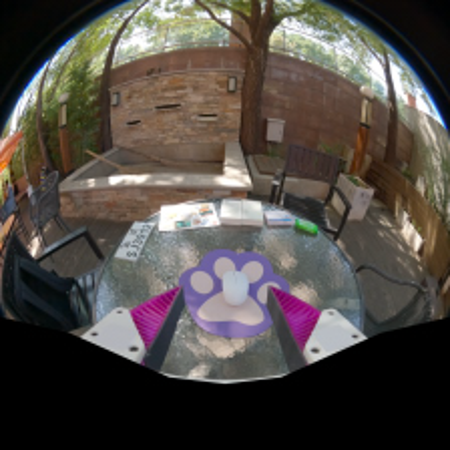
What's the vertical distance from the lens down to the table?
The lens's height over the table is 38.4 cm.
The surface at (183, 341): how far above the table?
Relative to the table, the height of the surface at (183, 341) is 0.0 cm.
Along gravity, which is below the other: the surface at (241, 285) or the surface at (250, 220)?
Of the surface at (241, 285) and the surface at (250, 220), the surface at (250, 220) is lower.
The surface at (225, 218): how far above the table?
Measured up from the table, the surface at (225, 218) is at 1.8 cm.
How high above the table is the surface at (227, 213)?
The surface at (227, 213) is 2.5 cm above the table.
